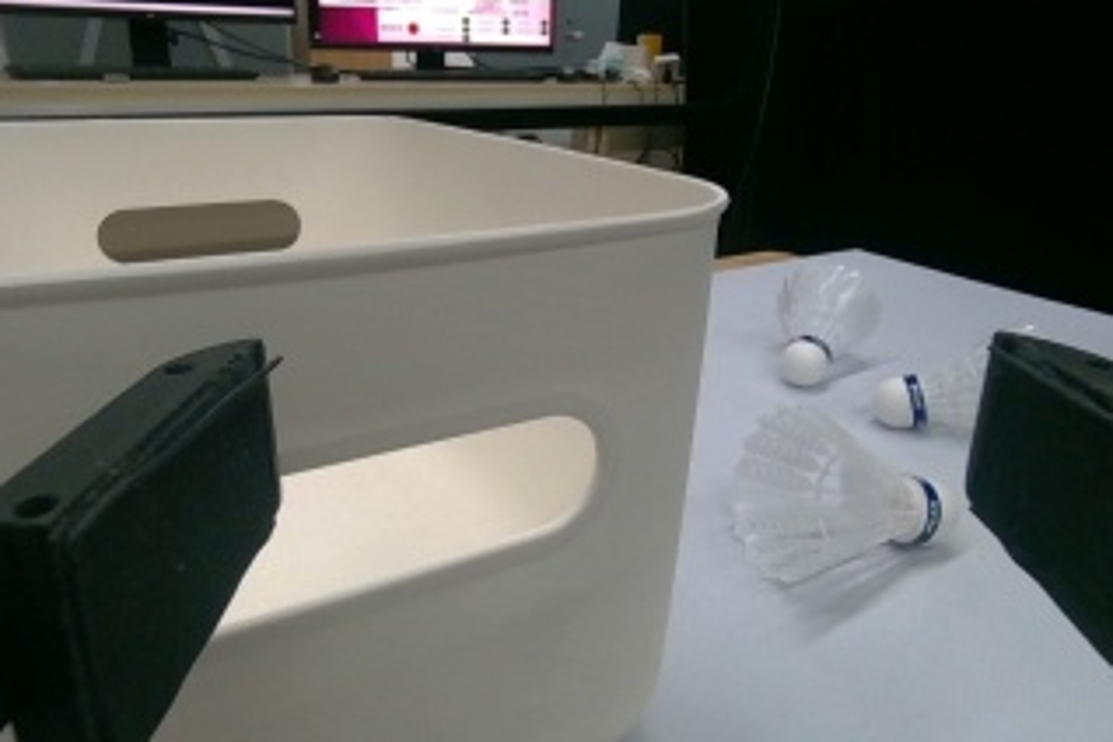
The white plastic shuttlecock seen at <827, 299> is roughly 5.7 cm across.
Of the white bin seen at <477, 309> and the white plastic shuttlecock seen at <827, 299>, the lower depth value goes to the white bin.
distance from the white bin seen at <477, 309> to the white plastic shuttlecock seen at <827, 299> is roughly 37.6 cm
